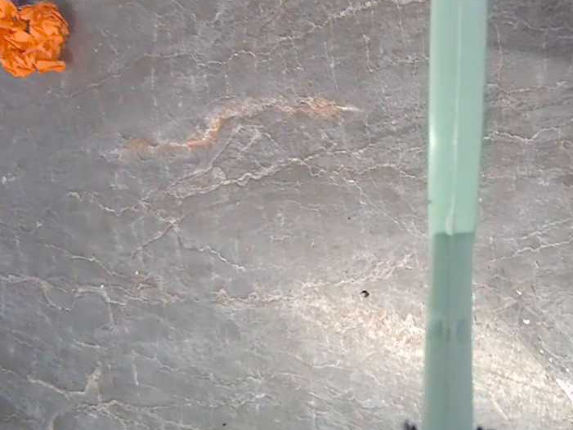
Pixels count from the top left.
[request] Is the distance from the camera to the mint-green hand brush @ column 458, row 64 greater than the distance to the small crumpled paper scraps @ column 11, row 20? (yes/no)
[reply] No.
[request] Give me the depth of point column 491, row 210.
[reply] Approximately 10.6 inches.
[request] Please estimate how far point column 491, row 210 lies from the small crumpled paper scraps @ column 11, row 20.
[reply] Approximately 13.7 inches.
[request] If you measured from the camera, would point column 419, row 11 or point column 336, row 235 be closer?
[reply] Point column 419, row 11.
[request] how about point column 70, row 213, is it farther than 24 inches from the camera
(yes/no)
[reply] No.
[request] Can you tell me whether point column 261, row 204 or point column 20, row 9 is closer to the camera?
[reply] Point column 261, row 204.
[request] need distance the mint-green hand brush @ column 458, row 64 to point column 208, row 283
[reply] Approximately 12.1 inches.
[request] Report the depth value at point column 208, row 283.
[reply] Approximately 15.1 inches.
